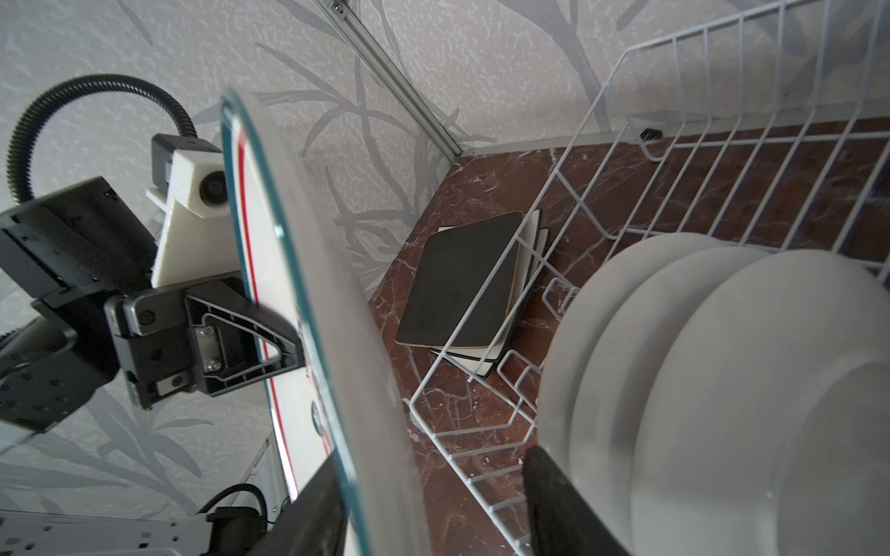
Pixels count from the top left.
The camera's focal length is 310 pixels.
### Where's the round printed plate at pixel (301, 282) relative to the claw, left or right? Answer in a sentence.
The lateral correction needed for the round printed plate at pixel (301, 282) is to the left.

### How far forward of the tool tip is the rack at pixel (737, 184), along the tool axis? A rough figure will do. Answer in a sentence.
Projected onto the approach axis, the distance from the fingertips to the rack comes to 26 centimetres.

### what in-plane offset gets the end effector aligned with the rack in the wrist cam view
A rough figure will do. Answer in a sentence.
Aiming the tool tip at the rack without moving forward requires 31 centimetres right and 3 centimetres up.

### For pointing straight at the round printed plate at pixel (301, 282), is the needed shift up or down in the camera frame? Answer in a sentence.
Aiming the end effector at the round printed plate at pixel (301, 282) requires, in the camera image, a move up.

### Say the depth of the round printed plate at pixel (301, 282). A rough figure will do. Answer in a sentence.
The distance between the lens and the round printed plate at pixel (301, 282) is 6 centimetres.

